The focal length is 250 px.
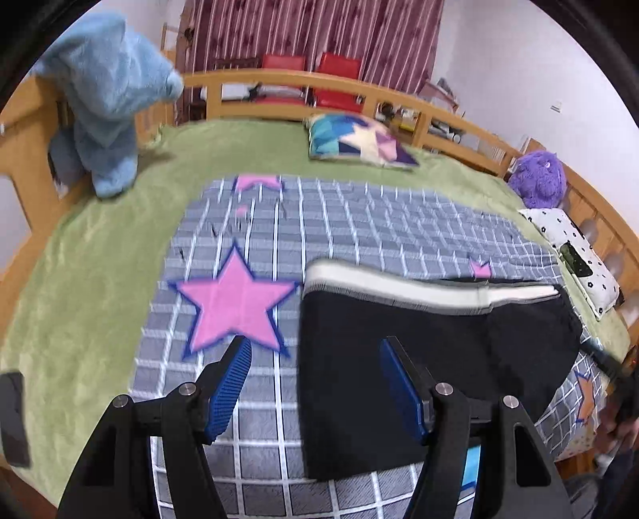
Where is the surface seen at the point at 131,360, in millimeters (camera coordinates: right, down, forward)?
(-211, 96, 210)

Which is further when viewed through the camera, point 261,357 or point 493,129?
point 493,129

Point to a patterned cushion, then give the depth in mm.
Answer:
(360,140), 663 mm

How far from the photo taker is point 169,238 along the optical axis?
353 millimetres

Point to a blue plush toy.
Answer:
(108, 92)

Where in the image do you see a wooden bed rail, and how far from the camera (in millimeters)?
(280,80), 717 millimeters

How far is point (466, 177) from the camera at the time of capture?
2.898 ft

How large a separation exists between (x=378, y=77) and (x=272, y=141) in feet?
6.127

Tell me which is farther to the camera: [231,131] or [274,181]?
[231,131]

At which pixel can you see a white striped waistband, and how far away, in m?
(399, 286), 0.323 m

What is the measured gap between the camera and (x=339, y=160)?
66.0 centimetres

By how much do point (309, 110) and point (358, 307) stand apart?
2.945ft

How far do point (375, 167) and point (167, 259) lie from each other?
63.5cm

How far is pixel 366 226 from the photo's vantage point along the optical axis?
0.425m

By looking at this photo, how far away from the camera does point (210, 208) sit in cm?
40.2

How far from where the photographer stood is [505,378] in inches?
9.60

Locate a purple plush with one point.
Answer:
(539, 180)

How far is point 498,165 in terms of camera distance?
1.035 meters

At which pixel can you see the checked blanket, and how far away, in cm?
(360, 224), 42.6 cm

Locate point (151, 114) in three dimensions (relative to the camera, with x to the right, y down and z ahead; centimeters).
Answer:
(-66.2, -65.6, 66.2)

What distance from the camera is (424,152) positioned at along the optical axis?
36.45 inches

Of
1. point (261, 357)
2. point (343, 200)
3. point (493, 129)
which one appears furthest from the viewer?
point (493, 129)

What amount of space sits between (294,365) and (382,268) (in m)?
0.209
